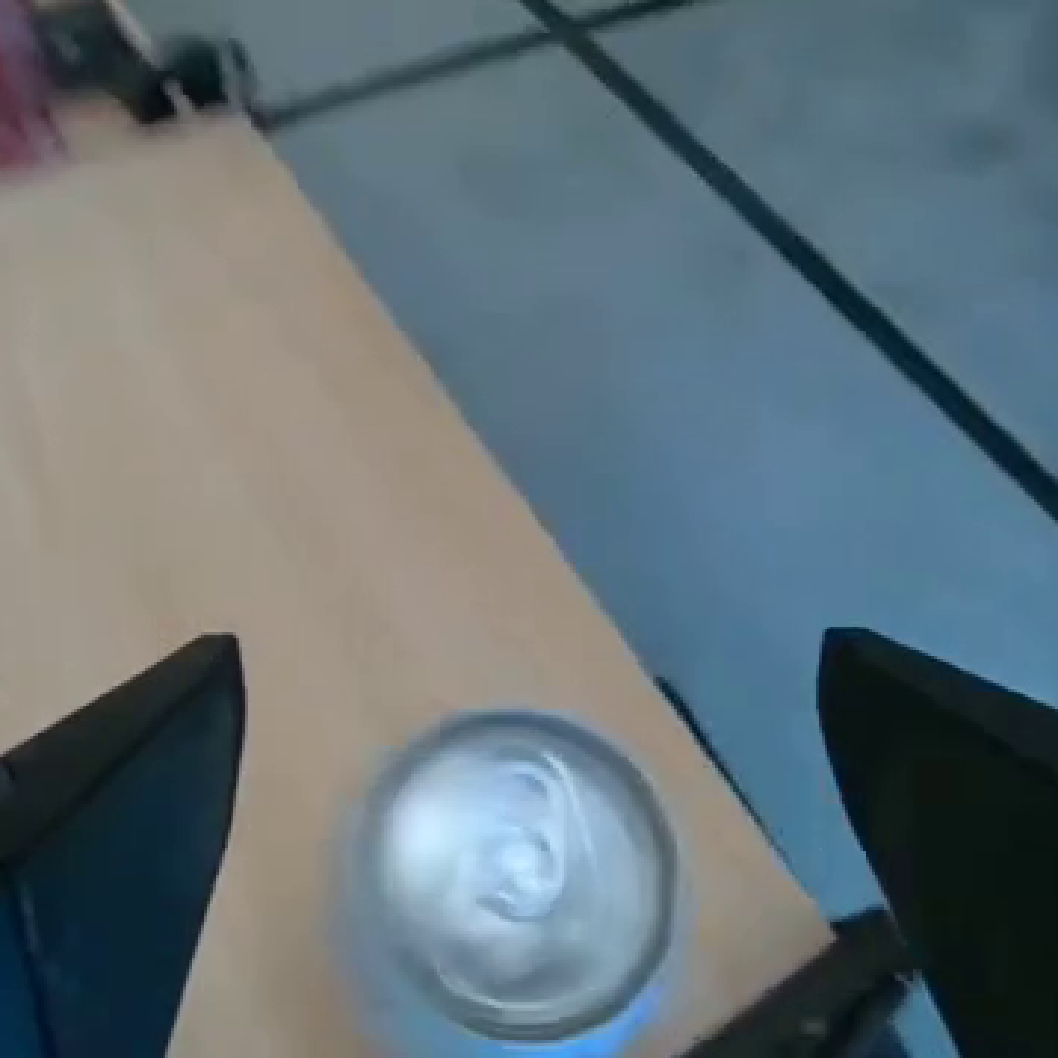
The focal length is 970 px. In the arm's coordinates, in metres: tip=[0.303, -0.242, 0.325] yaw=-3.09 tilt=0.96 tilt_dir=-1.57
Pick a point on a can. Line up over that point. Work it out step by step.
Can: pixel (509, 920)
Spot straight below the gripper: (472, 847)
Error right in the image ≈ 0.005 m
Error up in the image ≈ -0.010 m
Image right, in the arm's axes = (cos(yaw), sin(yaw)) = (cos(-3.09), sin(-3.09)) = (-0.999, -0.052)
Image up, in the arm's axes = (-sin(yaw), cos(yaw)) = (0.052, -0.999)
Move = error right · image right + error up · image up = 0.005 · (-0.999, -0.052) + (-0.010) · (0.052, -0.999) = (-0.006, 0.010) m
New position = tip + move = (0.303, -0.242) + (-0.006, 0.010) = (0.297, -0.232) m
Length of the move = √((-0.006)² + 0.010²) = 0.012 m
Lined up before the move (within 0.02 m)? 0.012 < 0.02, so yes
